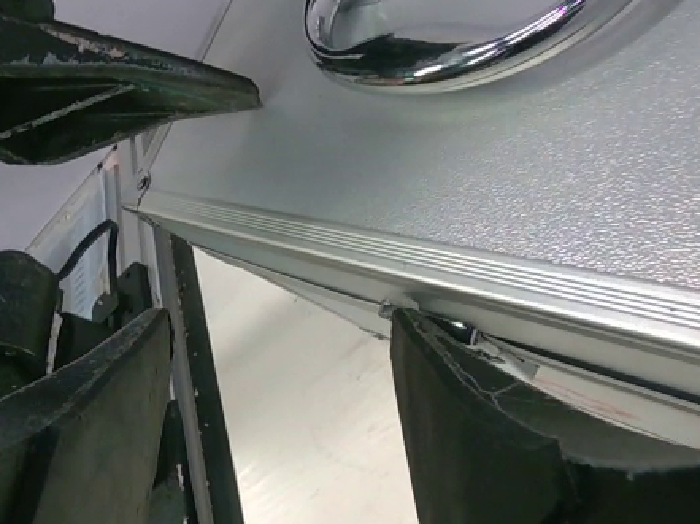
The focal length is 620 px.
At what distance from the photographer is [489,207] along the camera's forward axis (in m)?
0.114

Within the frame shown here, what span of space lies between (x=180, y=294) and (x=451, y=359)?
394mm

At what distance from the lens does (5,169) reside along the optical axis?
25.46 inches

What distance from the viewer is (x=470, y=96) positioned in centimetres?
12.7

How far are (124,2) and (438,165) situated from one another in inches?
21.74

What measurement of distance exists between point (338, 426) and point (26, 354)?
0.642 feet

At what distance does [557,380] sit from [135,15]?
0.569 m

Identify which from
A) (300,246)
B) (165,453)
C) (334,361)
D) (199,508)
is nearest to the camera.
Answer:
(300,246)

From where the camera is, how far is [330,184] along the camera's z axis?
145 millimetres

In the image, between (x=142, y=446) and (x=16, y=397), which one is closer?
(x=16, y=397)

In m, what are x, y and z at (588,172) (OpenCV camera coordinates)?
(0.038, -0.015, 0.104)

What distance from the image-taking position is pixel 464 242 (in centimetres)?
11.4

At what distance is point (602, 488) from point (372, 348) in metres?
0.276

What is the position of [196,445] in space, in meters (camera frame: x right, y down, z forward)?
(-0.100, 0.118, 0.394)

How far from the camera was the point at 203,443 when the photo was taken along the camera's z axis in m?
0.390

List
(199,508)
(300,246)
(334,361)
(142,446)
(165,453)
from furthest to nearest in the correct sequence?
(165,453) > (199,508) > (334,361) > (300,246) > (142,446)

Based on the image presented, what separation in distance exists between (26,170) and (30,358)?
14.74 inches

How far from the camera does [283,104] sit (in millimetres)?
173

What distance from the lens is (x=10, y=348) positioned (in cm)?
35.2

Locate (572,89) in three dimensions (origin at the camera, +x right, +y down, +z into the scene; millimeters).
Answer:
(39, -30, 112)

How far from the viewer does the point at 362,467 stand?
30.4 centimetres

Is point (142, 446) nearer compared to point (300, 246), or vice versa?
point (142, 446)

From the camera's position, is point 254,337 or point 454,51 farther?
point 254,337
